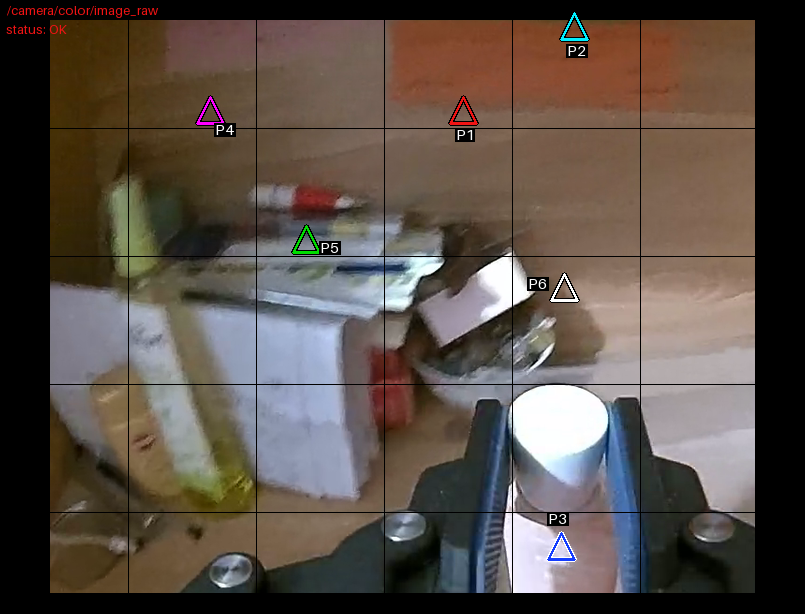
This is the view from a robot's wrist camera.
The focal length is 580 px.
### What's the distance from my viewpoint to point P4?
41.0 centimeters

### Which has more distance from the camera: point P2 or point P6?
point P6

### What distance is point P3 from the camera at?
11.8 centimeters

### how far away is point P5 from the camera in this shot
38.2 centimeters

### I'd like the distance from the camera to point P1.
39.8 centimeters

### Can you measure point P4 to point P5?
13.7 centimeters

